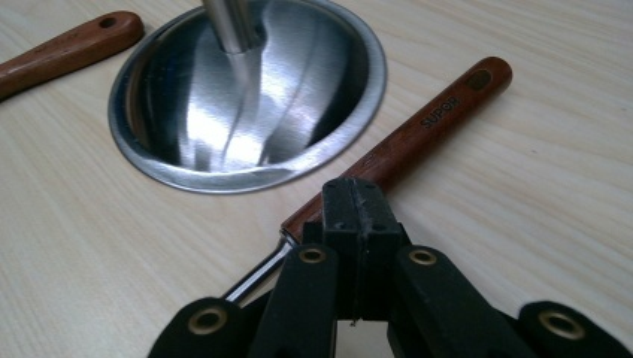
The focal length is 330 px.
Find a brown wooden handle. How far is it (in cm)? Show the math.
Pixel: (108, 33)
Edge pixels: (60, 35), (75, 69)
Size in the image = √((75 - 60)² + (69 - 35)²) = 37 px
Physical size ≈ 2.0 cm
Depth = focal length × physical size / size in the image = 330 × 2.0 / 37 = 17.8 cm
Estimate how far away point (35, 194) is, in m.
0.148
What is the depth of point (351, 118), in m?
0.151
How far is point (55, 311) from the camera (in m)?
0.122
